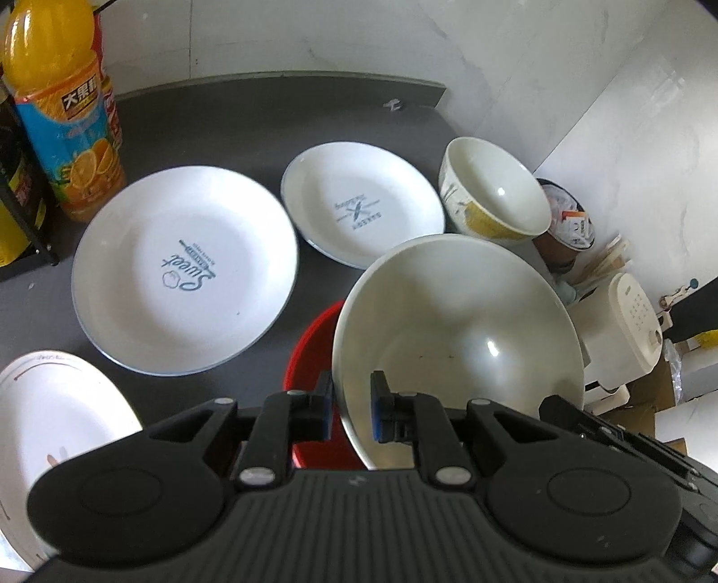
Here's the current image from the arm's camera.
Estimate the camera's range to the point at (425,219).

37.0 cm

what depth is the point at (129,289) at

25.9 cm

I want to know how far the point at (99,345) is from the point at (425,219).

34.9 cm

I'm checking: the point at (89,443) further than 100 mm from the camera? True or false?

True

